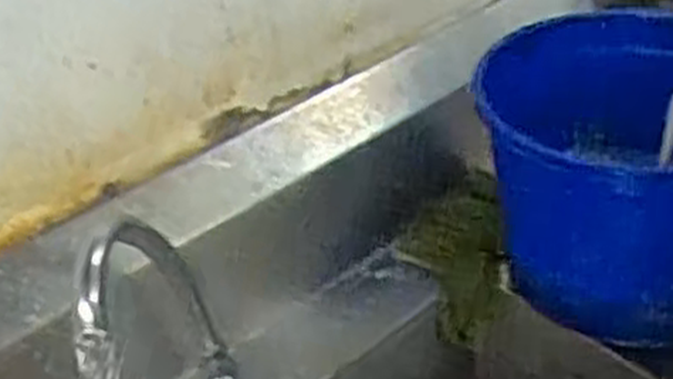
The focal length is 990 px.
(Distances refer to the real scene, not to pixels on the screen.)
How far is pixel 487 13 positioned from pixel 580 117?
0.460 ft

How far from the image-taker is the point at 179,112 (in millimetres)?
684

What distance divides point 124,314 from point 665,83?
0.434 meters

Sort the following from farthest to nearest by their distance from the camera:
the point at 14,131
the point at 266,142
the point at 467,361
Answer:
the point at 467,361
the point at 266,142
the point at 14,131

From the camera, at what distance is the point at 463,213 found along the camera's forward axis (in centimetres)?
79.0

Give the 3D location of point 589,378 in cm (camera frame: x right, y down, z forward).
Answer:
(19.6, 14.6, 76.6)

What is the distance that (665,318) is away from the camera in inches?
27.67

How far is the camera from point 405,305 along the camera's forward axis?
0.781 meters

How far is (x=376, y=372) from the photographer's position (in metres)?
0.785

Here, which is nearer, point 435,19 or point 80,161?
point 80,161

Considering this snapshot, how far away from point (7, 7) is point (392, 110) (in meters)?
0.309

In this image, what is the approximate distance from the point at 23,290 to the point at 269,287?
0.595 feet

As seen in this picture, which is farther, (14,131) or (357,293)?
(357,293)

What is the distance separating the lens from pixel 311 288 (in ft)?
2.478

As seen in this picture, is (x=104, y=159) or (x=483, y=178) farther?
(x=483, y=178)

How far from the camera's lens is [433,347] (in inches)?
30.36

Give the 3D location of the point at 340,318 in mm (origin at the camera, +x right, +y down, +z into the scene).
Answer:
(3, 99, 759)

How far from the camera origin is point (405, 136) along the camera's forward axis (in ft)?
2.560

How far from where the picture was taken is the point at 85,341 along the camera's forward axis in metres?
0.468

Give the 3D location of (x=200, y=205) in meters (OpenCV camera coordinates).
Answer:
(-0.096, 0.011, 0.699)

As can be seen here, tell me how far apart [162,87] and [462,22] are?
289 millimetres

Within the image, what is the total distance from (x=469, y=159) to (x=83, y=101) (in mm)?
330

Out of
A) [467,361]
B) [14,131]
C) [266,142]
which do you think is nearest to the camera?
[14,131]
